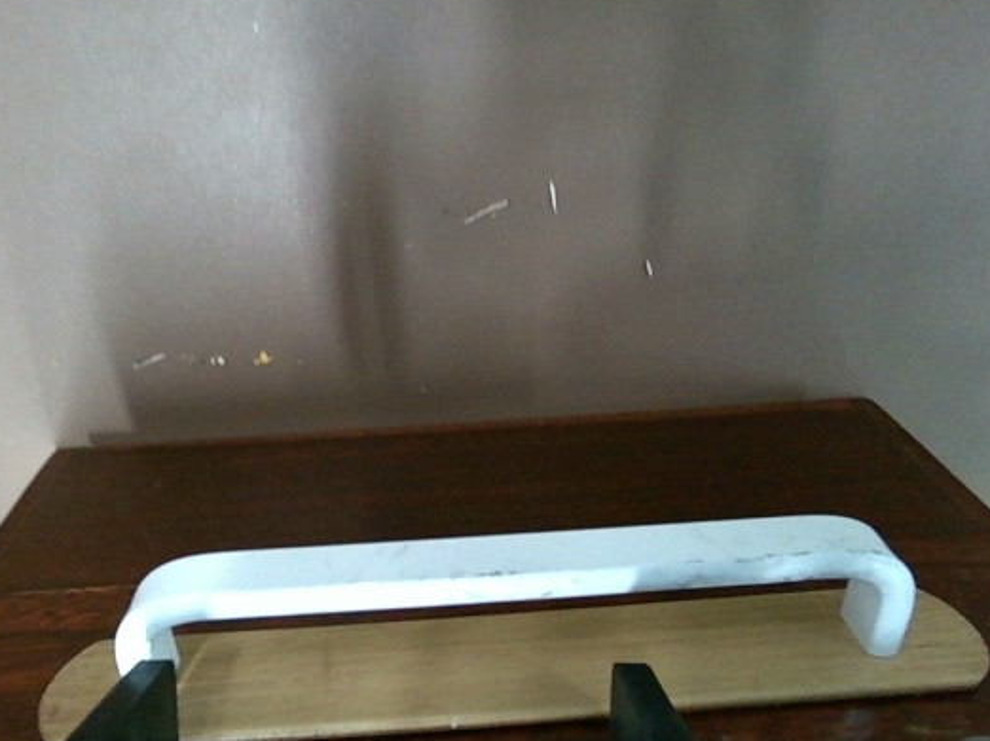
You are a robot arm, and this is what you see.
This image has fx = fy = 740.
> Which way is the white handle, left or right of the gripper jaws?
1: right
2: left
1
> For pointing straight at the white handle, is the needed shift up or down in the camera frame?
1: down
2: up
2
